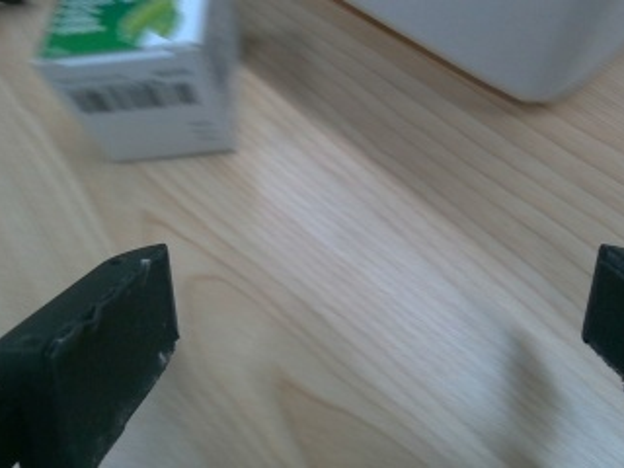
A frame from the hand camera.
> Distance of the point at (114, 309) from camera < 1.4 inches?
no
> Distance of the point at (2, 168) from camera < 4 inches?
no
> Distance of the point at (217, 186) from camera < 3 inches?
no
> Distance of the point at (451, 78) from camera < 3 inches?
no
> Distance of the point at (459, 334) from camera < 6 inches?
yes
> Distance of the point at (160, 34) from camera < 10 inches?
yes
